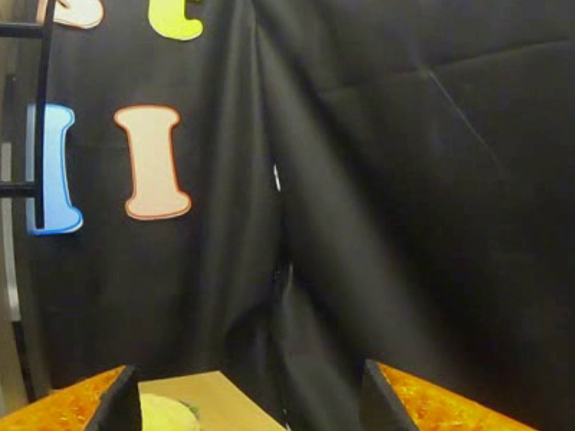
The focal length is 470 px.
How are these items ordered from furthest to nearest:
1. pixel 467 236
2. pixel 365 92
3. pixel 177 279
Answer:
1. pixel 177 279
2. pixel 365 92
3. pixel 467 236

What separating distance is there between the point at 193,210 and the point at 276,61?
0.530m

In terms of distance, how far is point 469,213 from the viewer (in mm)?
770

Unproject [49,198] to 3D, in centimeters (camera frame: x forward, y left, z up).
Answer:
(83.4, 47.5, 3.1)

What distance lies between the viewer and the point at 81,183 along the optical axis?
96.2cm

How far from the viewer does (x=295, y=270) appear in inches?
47.94

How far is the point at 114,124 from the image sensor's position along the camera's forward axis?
1014mm

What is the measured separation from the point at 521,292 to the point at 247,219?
2.370ft

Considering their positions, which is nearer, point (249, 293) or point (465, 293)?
point (465, 293)

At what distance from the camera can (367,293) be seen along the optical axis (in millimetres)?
1002

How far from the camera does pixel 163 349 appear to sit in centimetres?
109.2

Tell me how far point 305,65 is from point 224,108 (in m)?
0.258

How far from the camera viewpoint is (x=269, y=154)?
48.62 inches

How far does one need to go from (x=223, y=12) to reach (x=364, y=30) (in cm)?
53.4

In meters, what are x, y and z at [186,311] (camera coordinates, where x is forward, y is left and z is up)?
(1.126, 0.252, -0.278)

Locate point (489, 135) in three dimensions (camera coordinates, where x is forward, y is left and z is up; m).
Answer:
(0.716, -0.344, 0.145)

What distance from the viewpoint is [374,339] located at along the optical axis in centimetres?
98.5

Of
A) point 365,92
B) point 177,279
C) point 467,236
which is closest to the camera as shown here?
point 467,236

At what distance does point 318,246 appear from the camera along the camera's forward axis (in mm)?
1109

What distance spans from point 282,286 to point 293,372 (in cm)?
26.8

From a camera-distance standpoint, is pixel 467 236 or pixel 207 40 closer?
pixel 467 236

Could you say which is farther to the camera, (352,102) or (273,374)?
(273,374)

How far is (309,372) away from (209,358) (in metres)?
0.266
